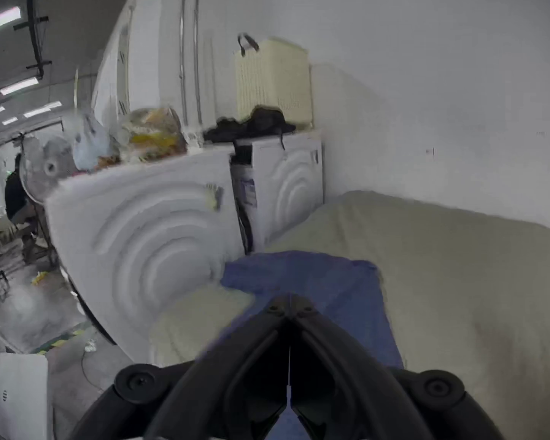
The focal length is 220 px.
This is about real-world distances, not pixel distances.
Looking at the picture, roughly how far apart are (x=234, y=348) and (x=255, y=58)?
1.12 meters

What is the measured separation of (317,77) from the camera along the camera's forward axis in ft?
3.60

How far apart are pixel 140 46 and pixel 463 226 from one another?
2.44 m

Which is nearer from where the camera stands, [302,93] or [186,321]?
[186,321]

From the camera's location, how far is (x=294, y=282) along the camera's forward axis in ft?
1.70

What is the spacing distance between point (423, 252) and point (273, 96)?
87.6cm

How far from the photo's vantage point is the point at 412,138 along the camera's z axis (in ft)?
2.94

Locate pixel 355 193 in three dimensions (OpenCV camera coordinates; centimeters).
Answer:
(43.3, -13.9, 109.7)

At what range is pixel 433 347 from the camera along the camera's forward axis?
28.3 centimetres

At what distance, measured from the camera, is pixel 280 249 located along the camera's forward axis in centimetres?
68.5

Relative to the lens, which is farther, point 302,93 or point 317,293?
point 302,93

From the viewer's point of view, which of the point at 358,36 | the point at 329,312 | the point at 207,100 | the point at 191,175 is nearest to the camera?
the point at 329,312

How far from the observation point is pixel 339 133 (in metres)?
1.16

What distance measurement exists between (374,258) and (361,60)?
41.18 inches

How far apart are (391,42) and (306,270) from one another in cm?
117.9

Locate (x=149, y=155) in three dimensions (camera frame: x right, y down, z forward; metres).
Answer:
(-0.368, -0.180, 0.543)

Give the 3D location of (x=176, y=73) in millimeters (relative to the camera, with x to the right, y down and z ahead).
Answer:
(-713, -1000, 1183)

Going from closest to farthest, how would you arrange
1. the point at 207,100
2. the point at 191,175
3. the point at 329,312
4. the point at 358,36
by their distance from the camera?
the point at 329,312, the point at 191,175, the point at 358,36, the point at 207,100

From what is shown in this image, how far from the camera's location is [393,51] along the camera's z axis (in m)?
0.76

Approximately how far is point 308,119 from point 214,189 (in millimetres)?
760

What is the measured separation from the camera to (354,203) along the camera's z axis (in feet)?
3.18

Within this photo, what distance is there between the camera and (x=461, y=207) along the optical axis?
83.4cm

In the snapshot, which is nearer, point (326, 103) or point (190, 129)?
point (190, 129)
